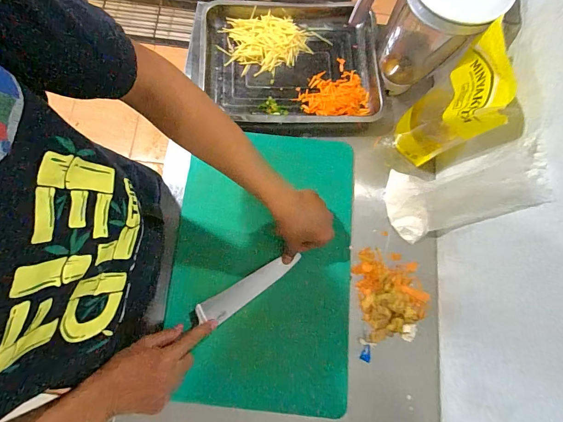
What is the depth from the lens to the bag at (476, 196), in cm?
49.9
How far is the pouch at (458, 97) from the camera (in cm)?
52.8
